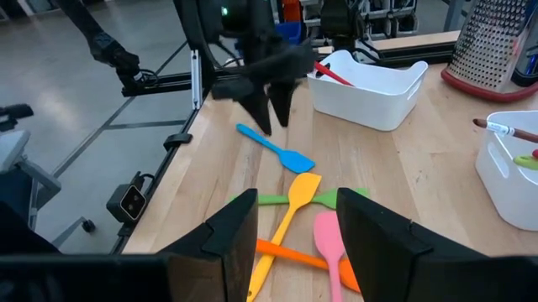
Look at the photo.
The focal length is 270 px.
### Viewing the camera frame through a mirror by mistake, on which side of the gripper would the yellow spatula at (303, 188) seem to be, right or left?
left

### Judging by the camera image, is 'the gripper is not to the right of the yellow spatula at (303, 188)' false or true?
true

